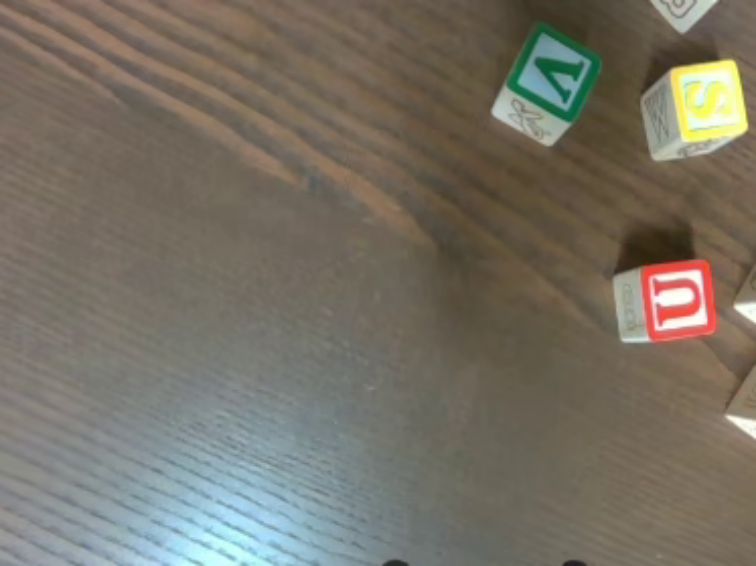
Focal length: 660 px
Estimate the green-lettered cube near (546, 90)'s real width, not how big it looks in the image. Give it in centimeters. Roughly is fine. Return JSON.
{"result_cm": 3}
